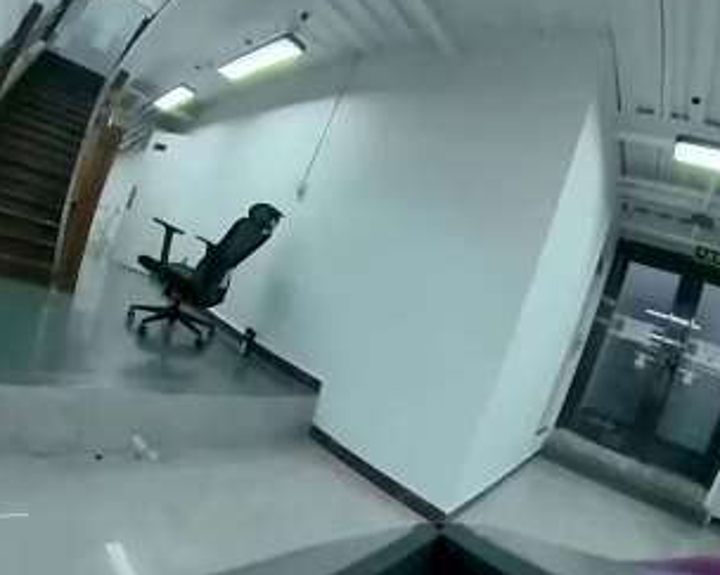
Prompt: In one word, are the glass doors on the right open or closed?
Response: Closed

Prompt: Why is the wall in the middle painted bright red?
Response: It isn't red; it's white.

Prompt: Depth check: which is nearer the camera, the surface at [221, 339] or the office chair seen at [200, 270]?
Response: office chair seen at [200, 270]

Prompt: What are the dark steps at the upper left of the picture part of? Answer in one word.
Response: Staircase

